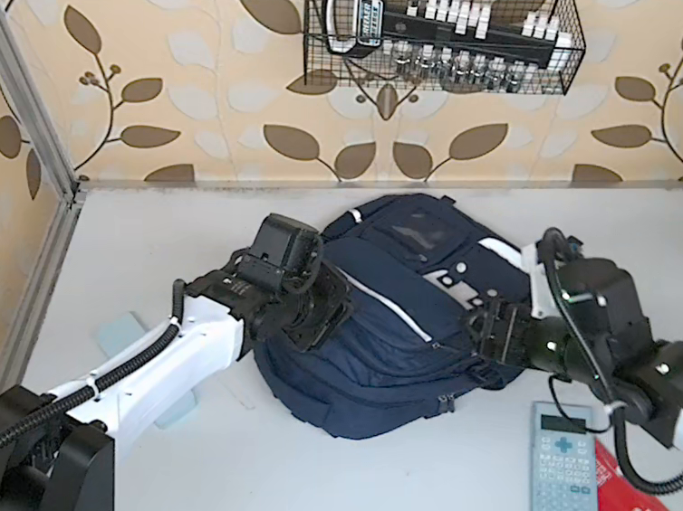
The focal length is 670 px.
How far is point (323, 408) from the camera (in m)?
0.860
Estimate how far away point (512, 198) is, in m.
1.224
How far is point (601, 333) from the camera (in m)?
0.604
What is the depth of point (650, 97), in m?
1.121
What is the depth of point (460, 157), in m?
1.229
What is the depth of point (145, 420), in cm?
52.1
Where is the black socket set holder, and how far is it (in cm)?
(358, 17), 87.6 cm
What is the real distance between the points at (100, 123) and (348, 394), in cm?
68.0
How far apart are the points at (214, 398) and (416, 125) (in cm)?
57.1
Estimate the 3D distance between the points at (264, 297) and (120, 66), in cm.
63.4
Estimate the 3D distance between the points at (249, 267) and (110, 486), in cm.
27.0
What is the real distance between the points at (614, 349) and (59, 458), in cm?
46.9
